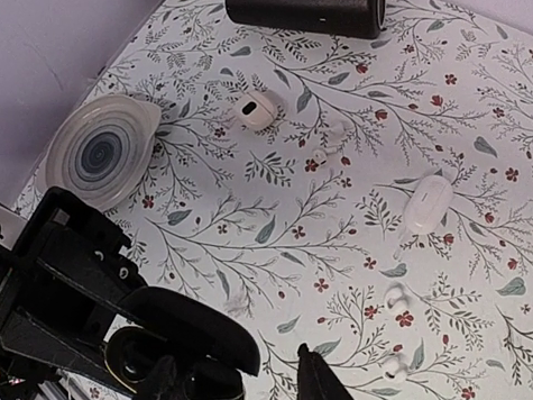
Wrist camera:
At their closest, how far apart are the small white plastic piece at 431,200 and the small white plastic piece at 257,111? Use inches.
7 inches
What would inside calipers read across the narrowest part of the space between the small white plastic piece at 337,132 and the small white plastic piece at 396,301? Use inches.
7 inches
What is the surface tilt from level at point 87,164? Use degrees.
1 deg
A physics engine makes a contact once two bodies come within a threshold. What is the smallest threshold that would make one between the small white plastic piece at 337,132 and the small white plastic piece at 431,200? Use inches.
4 inches
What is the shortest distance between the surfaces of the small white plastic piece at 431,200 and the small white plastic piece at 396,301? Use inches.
2 inches
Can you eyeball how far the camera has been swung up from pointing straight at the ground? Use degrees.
24 deg
